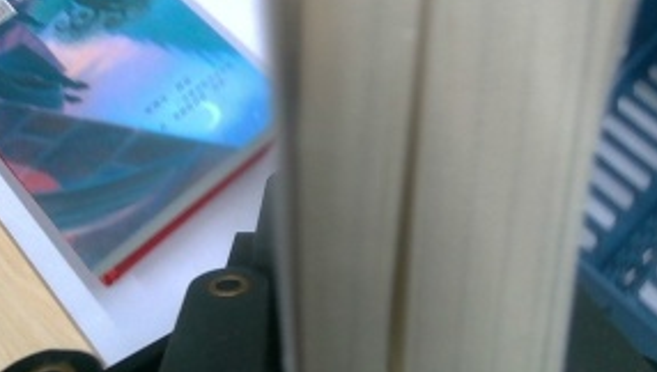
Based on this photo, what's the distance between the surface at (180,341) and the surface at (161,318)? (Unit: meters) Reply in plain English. Measured in 3D, the distance from the surface at (180,341) to the surface at (161,318) is 0.282 meters.
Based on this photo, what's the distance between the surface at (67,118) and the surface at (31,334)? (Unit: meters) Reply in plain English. Measured in 3D, the distance from the surface at (67,118) to the surface at (31,334) is 0.149 meters.
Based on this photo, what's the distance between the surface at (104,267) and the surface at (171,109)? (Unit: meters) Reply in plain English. Measured in 3D, the distance from the surface at (104,267) to the surface at (171,109) is 0.113 meters.
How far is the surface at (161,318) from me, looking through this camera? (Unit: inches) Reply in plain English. Looking through the camera, the surface at (161,318) is about 12.8 inches away.
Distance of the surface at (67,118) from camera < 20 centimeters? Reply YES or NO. NO
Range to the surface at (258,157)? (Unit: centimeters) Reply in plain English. The surface at (258,157) lies at roughly 37.4 centimeters from the camera.
